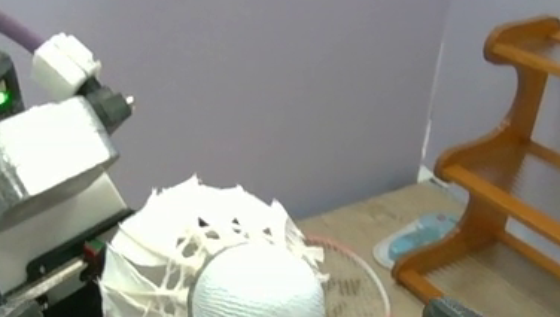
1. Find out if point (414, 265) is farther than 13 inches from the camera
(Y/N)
Y
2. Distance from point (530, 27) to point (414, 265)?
11.8 inches
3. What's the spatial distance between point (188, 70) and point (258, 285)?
27.2 inches
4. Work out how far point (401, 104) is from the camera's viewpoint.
39.4 inches
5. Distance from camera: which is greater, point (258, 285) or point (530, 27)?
Point (530, 27)
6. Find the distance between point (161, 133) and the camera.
31.8 inches
